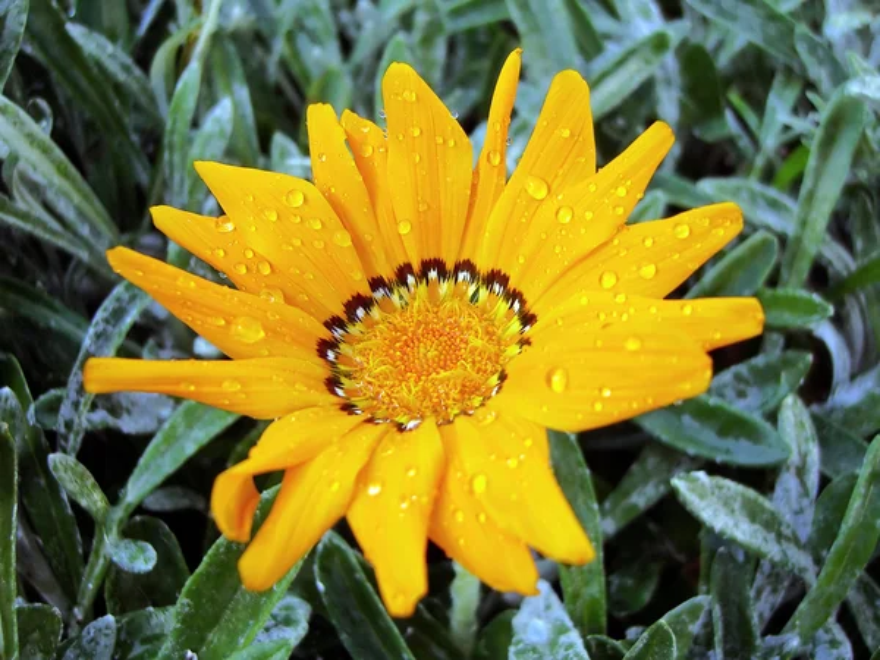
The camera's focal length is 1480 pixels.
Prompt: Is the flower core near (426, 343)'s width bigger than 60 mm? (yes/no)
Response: no

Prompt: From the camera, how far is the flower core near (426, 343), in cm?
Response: 18.8

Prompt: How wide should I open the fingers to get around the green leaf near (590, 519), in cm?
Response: 0.7

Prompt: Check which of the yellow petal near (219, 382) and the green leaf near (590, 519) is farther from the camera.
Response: green leaf

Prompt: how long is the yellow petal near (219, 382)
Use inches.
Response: 1.1

